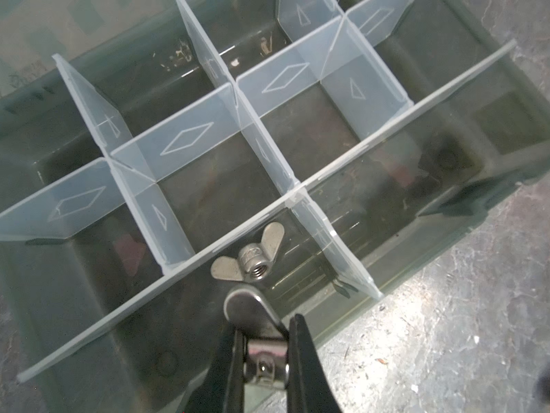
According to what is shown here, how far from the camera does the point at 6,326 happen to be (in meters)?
0.15

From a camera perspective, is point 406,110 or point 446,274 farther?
point 446,274

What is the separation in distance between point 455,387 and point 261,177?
0.604ft

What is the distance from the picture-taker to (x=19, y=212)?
0.350 feet

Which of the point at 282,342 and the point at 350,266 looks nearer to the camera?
the point at 282,342

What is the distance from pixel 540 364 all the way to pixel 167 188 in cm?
27.8

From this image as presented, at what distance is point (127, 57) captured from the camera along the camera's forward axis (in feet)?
0.47

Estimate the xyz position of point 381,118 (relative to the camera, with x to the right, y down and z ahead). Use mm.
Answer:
(65, -51, 145)

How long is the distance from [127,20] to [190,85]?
0.08m

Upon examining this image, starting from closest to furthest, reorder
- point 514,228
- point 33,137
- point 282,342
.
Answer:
1. point 282,342
2. point 33,137
3. point 514,228

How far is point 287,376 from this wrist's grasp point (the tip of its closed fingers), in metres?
0.03

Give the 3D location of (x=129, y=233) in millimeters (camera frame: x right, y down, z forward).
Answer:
(-103, 17, 159)

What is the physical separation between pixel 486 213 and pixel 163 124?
0.17 meters

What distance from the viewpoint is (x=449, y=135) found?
7.19 inches

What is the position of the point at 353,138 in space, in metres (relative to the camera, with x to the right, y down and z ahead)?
(0.059, -0.049, 0.178)

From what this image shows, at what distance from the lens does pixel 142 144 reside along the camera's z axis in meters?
0.12

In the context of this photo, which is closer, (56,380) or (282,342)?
(282,342)

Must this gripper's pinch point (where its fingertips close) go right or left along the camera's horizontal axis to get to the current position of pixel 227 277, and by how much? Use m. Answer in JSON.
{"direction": "left", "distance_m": 0.026}

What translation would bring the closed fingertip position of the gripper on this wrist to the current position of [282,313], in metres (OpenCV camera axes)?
(0.009, 0.019, 0.062)

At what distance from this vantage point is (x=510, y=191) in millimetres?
132

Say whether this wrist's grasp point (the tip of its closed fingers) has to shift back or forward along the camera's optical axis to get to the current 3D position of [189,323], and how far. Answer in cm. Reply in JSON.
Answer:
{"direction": "forward", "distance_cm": 5.7}

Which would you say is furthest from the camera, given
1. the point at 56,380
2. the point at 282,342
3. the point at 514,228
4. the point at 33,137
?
the point at 514,228

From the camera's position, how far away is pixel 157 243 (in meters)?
0.11

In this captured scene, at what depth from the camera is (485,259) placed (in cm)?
17.3

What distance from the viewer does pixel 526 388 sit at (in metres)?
0.16

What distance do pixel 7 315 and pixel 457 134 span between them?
34.6cm

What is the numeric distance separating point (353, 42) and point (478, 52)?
3.32 inches
